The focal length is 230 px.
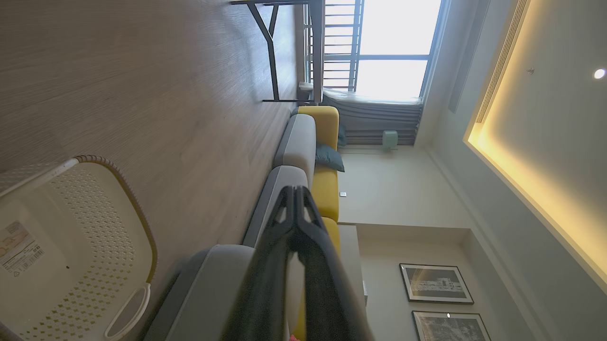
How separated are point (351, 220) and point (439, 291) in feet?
3.348

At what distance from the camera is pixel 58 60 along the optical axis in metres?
0.415

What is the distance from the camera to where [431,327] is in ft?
6.035

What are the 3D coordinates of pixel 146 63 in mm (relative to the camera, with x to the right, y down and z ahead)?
(-431, -277, 636)

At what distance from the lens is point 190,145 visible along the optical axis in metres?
0.858

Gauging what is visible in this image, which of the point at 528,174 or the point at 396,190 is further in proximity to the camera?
the point at 396,190

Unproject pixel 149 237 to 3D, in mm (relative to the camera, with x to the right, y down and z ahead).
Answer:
(-310, 153, 466)

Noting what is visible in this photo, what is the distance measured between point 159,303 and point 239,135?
864 millimetres

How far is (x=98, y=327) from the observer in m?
0.379

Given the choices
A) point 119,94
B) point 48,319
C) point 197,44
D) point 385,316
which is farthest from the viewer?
point 385,316

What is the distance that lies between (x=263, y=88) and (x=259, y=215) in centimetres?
93.9

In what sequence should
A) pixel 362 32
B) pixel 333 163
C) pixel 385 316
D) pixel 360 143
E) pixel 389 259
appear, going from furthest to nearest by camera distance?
pixel 360 143 > pixel 362 32 > pixel 333 163 > pixel 389 259 > pixel 385 316

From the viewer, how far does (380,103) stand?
11.511ft

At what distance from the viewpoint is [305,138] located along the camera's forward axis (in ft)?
7.674

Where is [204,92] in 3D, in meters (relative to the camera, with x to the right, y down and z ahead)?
(-0.396, -0.289, 0.942)

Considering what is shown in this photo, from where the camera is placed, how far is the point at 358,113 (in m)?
3.624

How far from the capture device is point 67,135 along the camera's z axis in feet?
1.436

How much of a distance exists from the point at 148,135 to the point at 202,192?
0.358m

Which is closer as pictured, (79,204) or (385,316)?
(79,204)

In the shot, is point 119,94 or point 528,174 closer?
point 119,94

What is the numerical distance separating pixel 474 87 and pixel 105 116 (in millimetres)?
3546

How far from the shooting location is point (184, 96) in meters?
0.811

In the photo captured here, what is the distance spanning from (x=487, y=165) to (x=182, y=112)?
286.0cm
